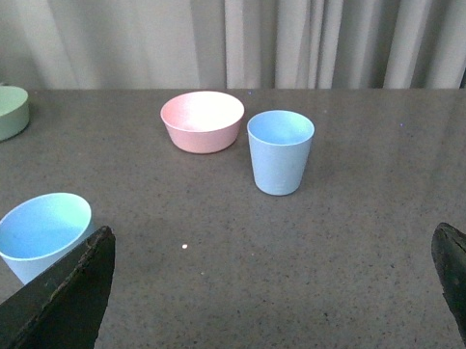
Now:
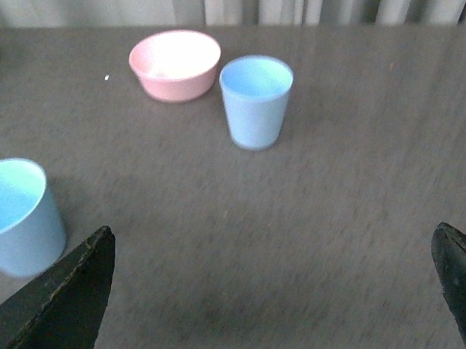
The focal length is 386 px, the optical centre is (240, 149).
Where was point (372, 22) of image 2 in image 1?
[380, 87]
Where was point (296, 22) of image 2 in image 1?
[310, 86]
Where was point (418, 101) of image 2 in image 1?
[429, 155]
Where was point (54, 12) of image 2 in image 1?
[90, 76]
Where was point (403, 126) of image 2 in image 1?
[418, 177]
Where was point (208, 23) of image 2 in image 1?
[229, 88]
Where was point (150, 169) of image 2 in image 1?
[179, 212]
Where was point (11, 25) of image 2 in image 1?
[49, 87]
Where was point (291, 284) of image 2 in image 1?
[321, 320]
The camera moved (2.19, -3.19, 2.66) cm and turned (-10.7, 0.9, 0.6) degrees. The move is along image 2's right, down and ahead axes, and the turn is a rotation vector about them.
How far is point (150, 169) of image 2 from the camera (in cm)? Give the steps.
In image 1: (179, 212)
Lens distortion: small
Corrected for the turn = (179, 212) rotated by (10.7, -0.9, -0.6) degrees = (174, 140)
Shift in y = 140 - 169 = -29 px
Pixels from centre = 140 - 149 = -9 px
Depth = (focal length * move down - pixels from centre * move ahead) / shift = (386 * (-3.19) - (-9) * 2.66) / (-29) = (-1231.34 - (-23.94)) / (-29) = -1207.4 / (-29) = 41.6 cm
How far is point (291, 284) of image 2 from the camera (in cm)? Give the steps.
In image 1: (321, 320)
Lens distortion: small
Corrected for the turn = (321, 320) rotated by (10.7, -0.9, -0.6) degrees = (311, 238)
Shift in y = 238 - 284 = -46 px
Pixels from centre = 238 - 149 = 89 px
Depth = (focal length * move down - pixels from centre * move ahead) / shift = (386 * (-3.19) - 89 * 2.66) / (-46) = (-1231.34 - 236.74) / (-46) = -1468.08 / (-46) = 31.9 cm
